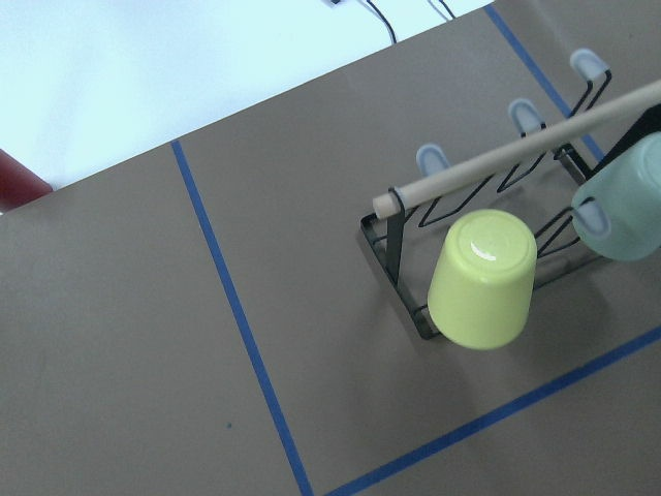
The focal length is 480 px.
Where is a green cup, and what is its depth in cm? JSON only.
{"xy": [630, 212], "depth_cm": 34.0}
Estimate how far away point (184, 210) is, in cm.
52.1
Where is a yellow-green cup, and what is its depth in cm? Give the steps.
Location: (482, 279)
Edge pixels: (436, 265), (532, 292)
Apparent size = √((532 − 436)² + (292 − 265)²) = 100 px
Actual size ≈ 6.6 cm
Distance = focal length × actual size ÷ apparent size = 480 × 6.6 ÷ 100 = 31.7 cm
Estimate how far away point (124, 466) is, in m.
0.440
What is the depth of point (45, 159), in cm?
67.6
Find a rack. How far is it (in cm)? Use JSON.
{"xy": [398, 258], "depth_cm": 41.6}
